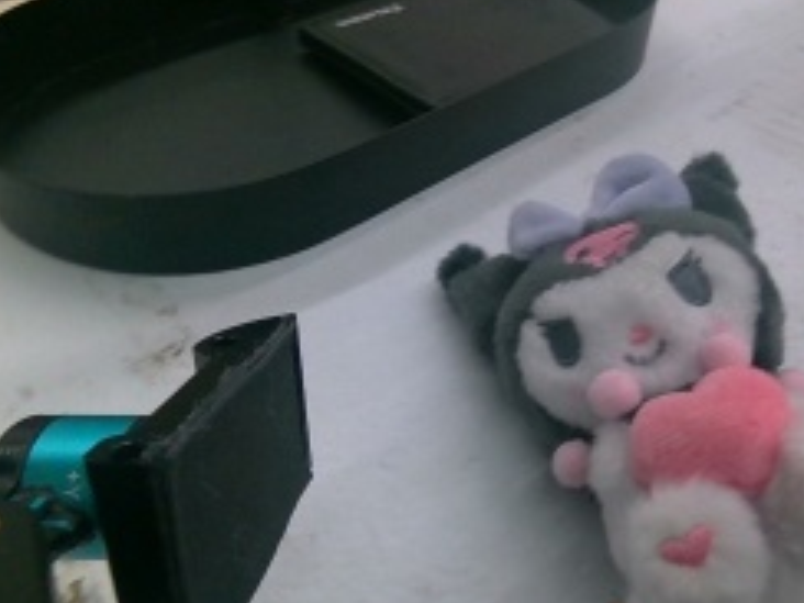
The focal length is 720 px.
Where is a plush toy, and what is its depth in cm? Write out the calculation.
Pixel: (621, 314)
Endpoints: (559, 479), (781, 350)
Span in pixels = √((781 − 559)² + (479 − 350)²) = 257 px
Real span ≈ 5.6 cm
Depth = focal length × real span ÷ span in pixels = 720 × 5.6 ÷ 257 = 15.7 cm
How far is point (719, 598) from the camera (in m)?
0.115
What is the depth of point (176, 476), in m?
0.068
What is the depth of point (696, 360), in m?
0.144
